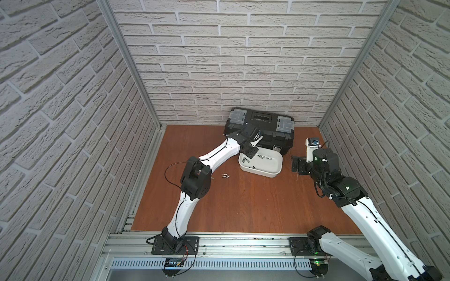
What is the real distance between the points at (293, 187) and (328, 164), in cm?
48.3
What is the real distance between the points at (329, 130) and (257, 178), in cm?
63.3
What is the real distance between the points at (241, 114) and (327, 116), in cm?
60.2
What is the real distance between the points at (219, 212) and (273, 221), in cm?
26.9
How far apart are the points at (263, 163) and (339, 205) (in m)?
0.557
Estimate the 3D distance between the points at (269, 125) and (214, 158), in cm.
51.6
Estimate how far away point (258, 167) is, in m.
1.010
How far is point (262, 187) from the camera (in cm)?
93.4
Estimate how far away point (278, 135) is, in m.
0.949
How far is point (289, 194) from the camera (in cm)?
91.7
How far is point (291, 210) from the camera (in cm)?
85.8
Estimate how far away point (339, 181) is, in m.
0.495
